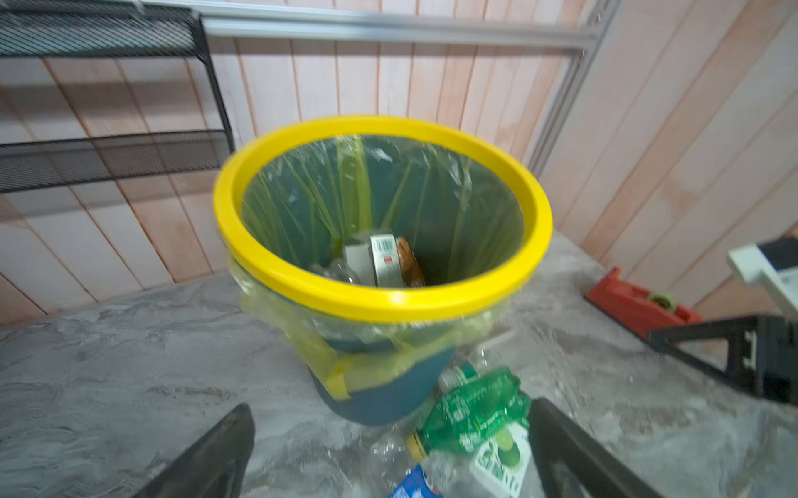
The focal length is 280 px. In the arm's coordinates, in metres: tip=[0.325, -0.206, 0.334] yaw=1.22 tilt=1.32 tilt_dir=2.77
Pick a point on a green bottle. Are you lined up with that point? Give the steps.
Green bottle: at (488, 403)
Going straight down, the gripper lands: below the picture
Offset right in the picture ≈ 0.141 m
Offset up in the picture ≈ 0.109 m
Picture right, in the arm's axes = (cos(yaw), sin(yaw)) = (cos(1.22), sin(1.22)) = (0.344, 0.939)
Picture up, in the arm's axes = (-sin(yaw), cos(yaw)) = (-0.939, 0.344)
Move = offset right × picture right + offset up × picture up = 0.141 × (0.344, 0.939) + 0.109 × (-0.939, 0.344) = (-0.054, 0.170) m
New position = tip + move = (0.325, -0.206) + (-0.054, 0.170) = (0.271, -0.036) m
Length of the move = √((-0.054)² + 0.170²) = 0.178 m
Lined up (within 0.02 m)? 0.178 ≥ 0.02, so no
